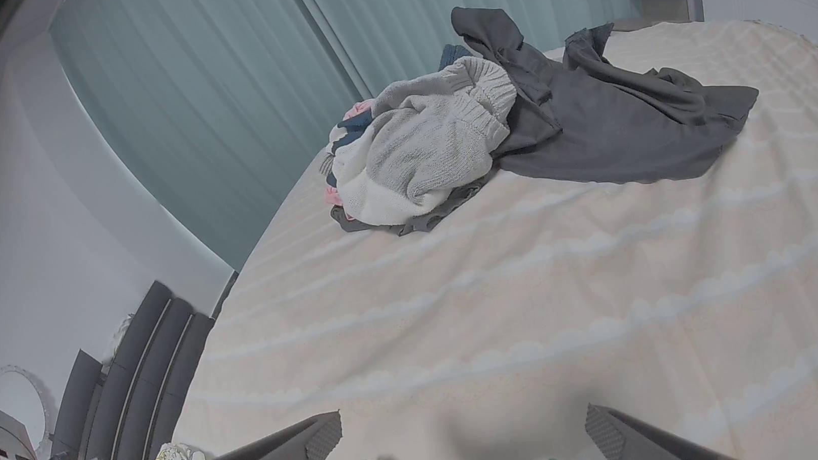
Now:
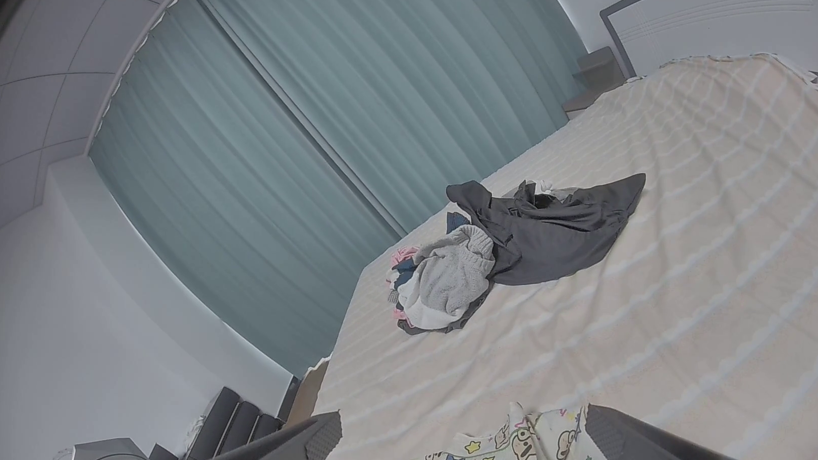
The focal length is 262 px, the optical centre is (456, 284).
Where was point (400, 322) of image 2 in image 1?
[335, 210]
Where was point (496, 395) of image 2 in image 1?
[481, 387]
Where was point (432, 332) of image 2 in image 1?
[378, 230]
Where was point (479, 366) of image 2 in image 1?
[451, 311]
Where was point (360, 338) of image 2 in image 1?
[286, 230]
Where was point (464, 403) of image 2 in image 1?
[406, 385]
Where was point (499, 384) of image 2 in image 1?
[490, 362]
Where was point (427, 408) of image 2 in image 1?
[338, 370]
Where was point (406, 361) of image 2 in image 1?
[328, 272]
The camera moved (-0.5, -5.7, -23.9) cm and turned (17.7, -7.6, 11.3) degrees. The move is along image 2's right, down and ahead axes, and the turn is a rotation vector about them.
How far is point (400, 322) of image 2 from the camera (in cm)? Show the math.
Same point in image 1: (335, 210)
Lens distortion: too large to triangulate
Depth: about 68.6 cm
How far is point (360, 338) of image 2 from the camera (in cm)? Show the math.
Same point in image 1: (286, 230)
Lens distortion: too large to triangulate
Depth: about 84.1 cm
